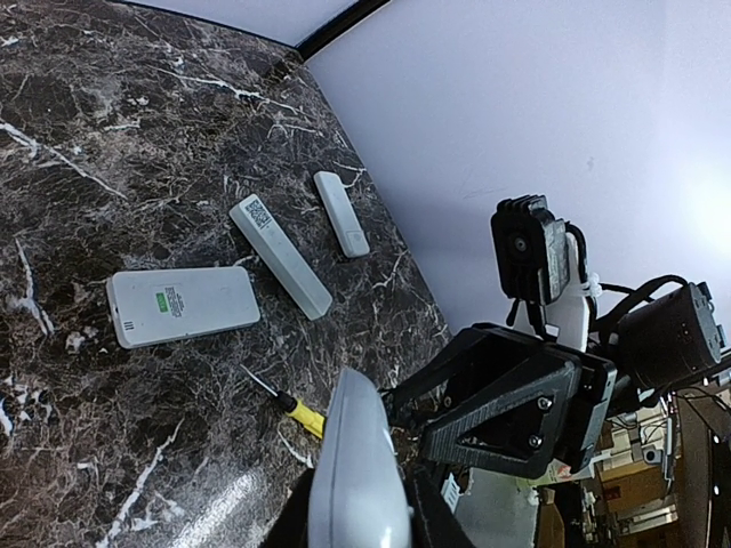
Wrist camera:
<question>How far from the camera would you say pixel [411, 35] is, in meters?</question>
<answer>0.689 meters</answer>
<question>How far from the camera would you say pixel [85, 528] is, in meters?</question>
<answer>0.166 meters</answer>
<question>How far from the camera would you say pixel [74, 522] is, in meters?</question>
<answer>0.162 meters</answer>
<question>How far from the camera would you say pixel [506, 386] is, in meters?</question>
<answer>0.164 meters</answer>
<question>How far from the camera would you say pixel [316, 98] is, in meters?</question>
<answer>0.684 meters</answer>
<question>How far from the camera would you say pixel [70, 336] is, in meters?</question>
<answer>0.213 meters</answer>
